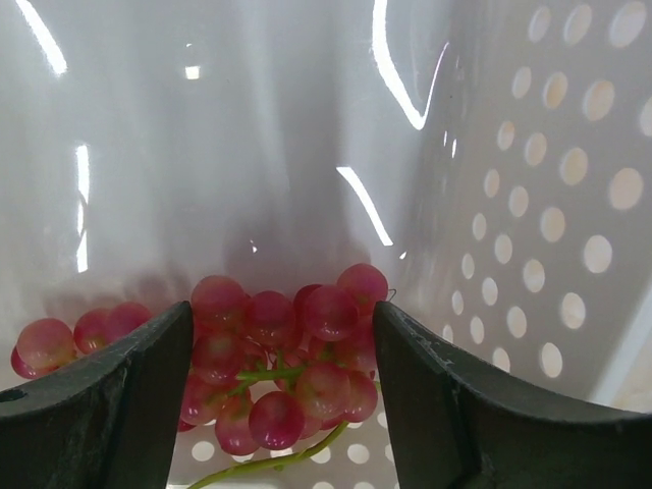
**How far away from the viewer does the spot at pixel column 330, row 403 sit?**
Maybe 13.5 cm.

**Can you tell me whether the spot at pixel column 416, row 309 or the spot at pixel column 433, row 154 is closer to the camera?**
The spot at pixel column 433, row 154, I think.

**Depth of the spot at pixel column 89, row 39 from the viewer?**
Looks like 13.2 cm.

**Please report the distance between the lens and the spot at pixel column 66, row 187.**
Looks like 15.2 cm.

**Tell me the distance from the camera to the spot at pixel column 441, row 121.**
Looks like 15.3 cm.

